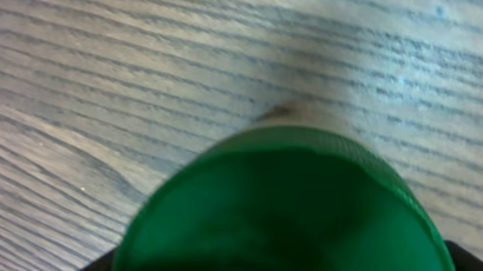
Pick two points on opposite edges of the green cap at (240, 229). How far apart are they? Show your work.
Real size: about 5.4 cm
Endpoints: (129, 229), (435, 229)
Size in pixels = 435 - 129 = 306 px
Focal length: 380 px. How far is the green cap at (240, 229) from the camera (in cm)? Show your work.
Distance from the camera = focal length * real size / size in pixels = 380 * 5.4 / 306 = 6.7 cm
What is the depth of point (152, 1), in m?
0.152
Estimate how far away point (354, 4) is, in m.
0.147
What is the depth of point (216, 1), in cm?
15.0
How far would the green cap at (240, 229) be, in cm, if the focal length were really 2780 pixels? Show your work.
Distance from the camera = focal length * real size / size in pixels = 2780 * 5.4 / 306 = 49.1 cm
